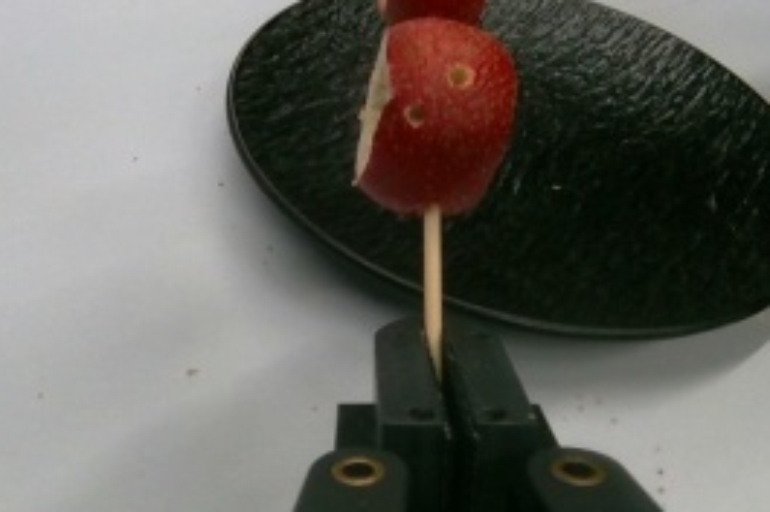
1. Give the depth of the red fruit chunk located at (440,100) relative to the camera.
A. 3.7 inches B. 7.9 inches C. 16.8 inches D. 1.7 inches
A
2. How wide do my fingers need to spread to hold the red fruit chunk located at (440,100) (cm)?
2.4 centimetres.
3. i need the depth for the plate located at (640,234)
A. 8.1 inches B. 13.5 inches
A
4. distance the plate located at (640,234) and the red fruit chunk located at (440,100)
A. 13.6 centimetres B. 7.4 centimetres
A
